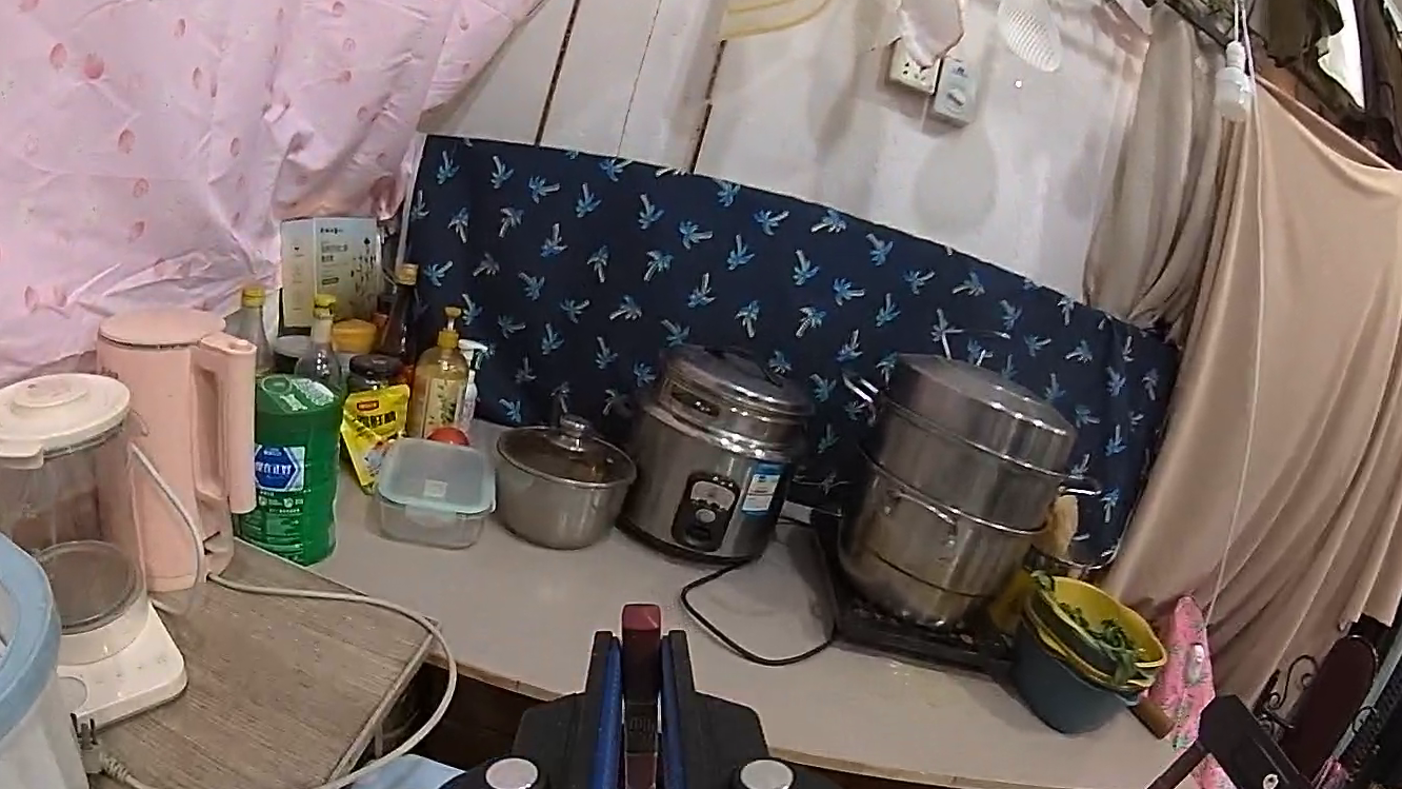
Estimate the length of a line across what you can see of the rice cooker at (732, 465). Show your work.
Physical size ≈ 22.1 cm
Edge pixels: (633, 431), (787, 484)
Size in pixels = √((787 - 633)² + (484 - 431)²) = 163 px
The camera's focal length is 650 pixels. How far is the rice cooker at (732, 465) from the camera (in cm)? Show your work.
Distance from the camera = focal length · physical size / size in pixels = 650 · 22.1 / 163 = 88.1 cm
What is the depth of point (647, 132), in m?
1.03
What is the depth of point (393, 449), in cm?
82.1
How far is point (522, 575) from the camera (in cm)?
75.7
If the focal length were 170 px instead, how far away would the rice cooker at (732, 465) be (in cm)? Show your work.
Distance from the camera = focal length · physical size / size in pixels = 170 · 22.1 / 163 = 23.0 cm
